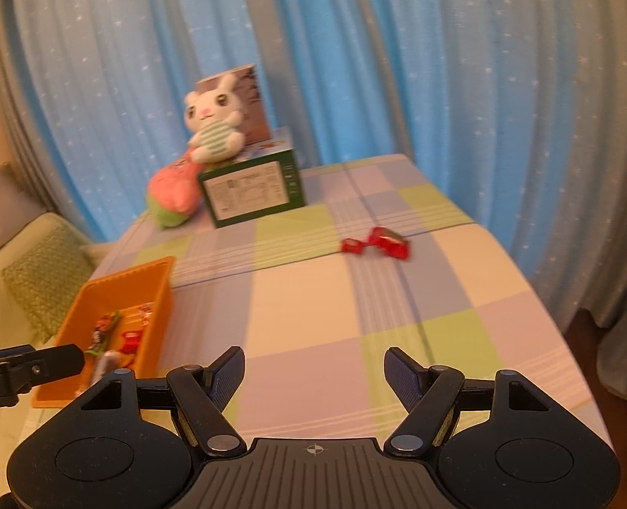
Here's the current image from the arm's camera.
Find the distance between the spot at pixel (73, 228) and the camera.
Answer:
roughly 123.6 cm
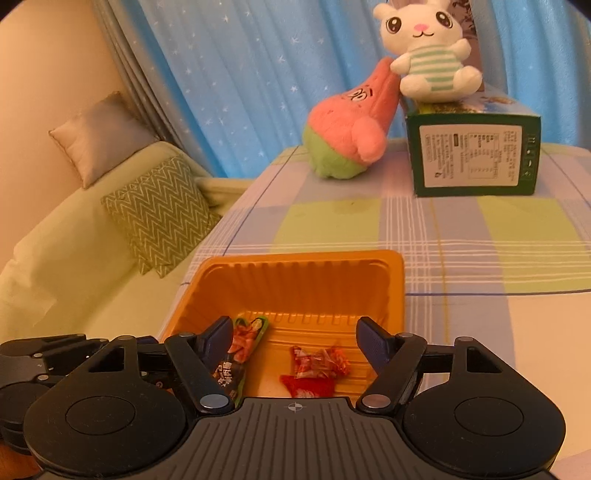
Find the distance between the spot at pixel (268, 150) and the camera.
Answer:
roughly 107.4 cm
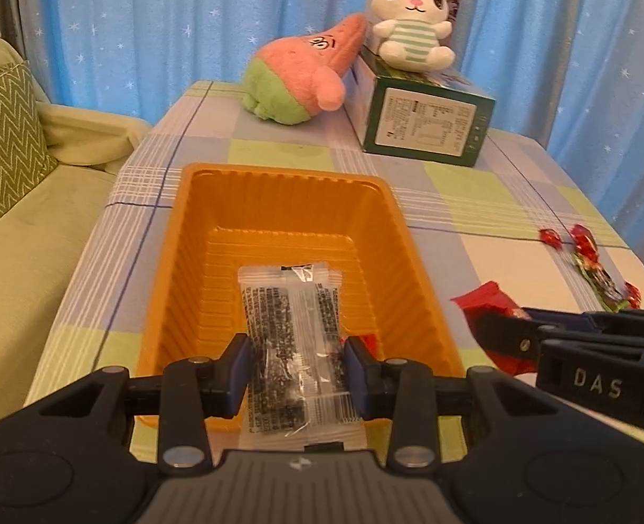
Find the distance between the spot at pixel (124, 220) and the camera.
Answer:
roughly 39.9 cm
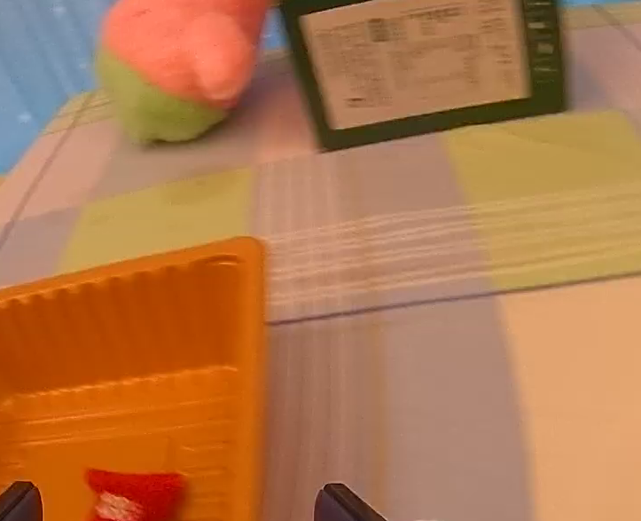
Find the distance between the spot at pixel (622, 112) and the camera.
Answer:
roughly 47.6 cm
